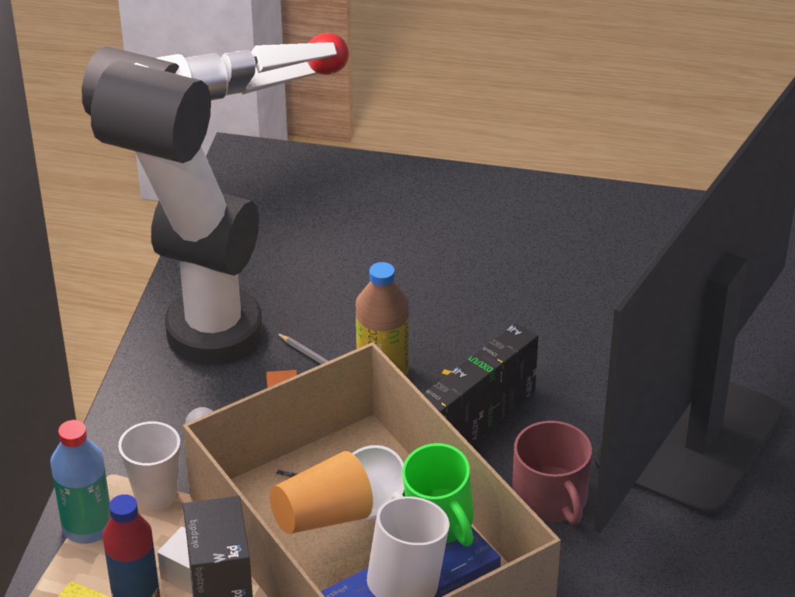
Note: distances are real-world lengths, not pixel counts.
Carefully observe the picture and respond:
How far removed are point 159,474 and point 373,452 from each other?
249 millimetres

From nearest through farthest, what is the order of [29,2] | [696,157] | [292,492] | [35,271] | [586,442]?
[292,492]
[586,442]
[35,271]
[696,157]
[29,2]

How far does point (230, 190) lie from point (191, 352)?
1.198 ft

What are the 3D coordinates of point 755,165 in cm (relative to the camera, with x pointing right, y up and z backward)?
(40.8, 15.2, -221.7)

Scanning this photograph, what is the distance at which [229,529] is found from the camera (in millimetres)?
2058

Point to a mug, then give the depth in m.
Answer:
(407, 548), 2.043 m

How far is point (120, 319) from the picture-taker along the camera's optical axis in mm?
3712

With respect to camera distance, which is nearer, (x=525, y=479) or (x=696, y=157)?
(x=525, y=479)

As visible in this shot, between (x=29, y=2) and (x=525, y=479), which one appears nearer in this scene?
(x=525, y=479)

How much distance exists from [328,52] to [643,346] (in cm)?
77.4

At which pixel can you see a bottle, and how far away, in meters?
[384,316], 2.380 meters

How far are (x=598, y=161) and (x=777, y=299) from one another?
1.52 meters

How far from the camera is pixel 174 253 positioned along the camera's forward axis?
2414mm

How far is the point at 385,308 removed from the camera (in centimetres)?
237.9

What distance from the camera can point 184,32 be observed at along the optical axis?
3694 millimetres

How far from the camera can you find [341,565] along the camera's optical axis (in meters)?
2.24

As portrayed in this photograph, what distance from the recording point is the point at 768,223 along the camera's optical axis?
7.759ft

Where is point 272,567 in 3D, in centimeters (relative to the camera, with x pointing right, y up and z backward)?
(-13.9, -29.8, -215.5)

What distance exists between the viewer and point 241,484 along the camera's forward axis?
2.33m
